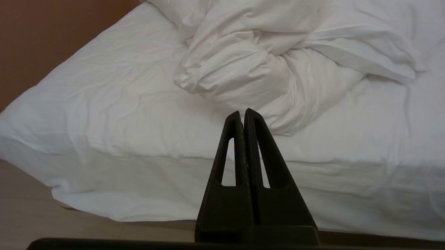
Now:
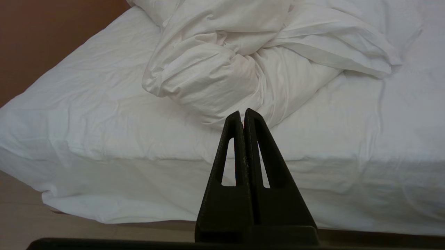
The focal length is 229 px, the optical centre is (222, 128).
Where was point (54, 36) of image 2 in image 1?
[58, 29]
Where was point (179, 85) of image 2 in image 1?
[216, 83]
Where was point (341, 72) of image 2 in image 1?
[365, 76]
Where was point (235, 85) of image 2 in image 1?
[271, 84]
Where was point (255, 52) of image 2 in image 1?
[284, 53]
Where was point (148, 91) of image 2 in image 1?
[183, 87]
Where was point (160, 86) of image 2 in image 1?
[196, 82]
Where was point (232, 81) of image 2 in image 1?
[269, 80]
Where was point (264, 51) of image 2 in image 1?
[293, 52]
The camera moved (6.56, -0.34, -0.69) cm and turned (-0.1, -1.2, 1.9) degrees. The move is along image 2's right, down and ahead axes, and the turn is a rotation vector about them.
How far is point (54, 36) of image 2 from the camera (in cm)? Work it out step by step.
Match in image 1: (58, 29)
Lens distortion: small
Corrected for the turn = (58, 29) rotated by (0.1, 1.2, -1.9) degrees = (62, 35)
Parallax in x = 62 − 54 = 8 px, too small to triangulate
Depth by eye ≈ 159.5 cm
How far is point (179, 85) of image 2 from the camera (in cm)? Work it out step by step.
Match in image 1: (216, 83)
Lens distortion: small
Corrected for the turn = (216, 83) rotated by (0.1, 1.2, -1.9) degrees = (219, 83)
Parallax in x = 219 − 179 = 40 px
Pixels from centre = 219 − 222 = -3 px
Depth = (focal length × move right − pixels from centre × move ahead) / parallax = (229 × 6.56 − (-3) × (-0.69)) / 40 = (1502.24 − 2.07) / 40 = 1500.17 / 40 = 37.5 cm
